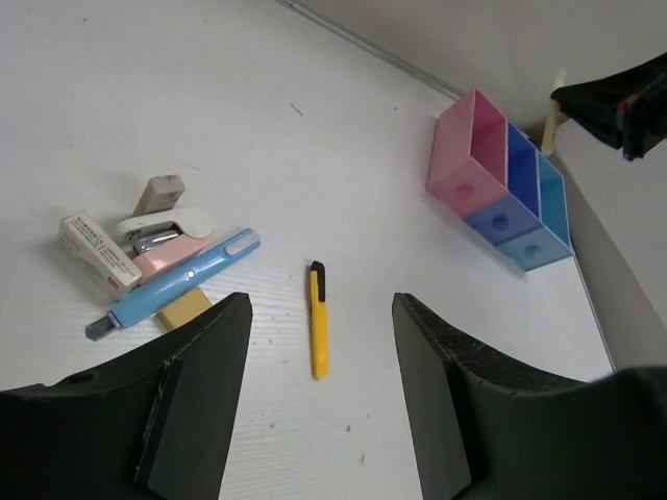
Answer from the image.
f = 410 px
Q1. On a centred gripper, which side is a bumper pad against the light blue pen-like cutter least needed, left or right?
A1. right

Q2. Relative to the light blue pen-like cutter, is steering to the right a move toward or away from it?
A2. away from

